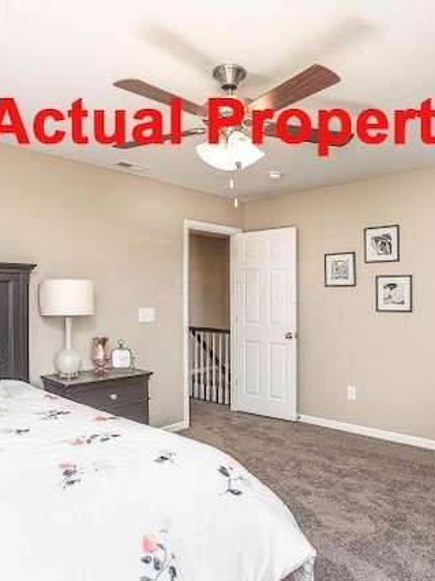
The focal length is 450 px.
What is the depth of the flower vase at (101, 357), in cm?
354.0
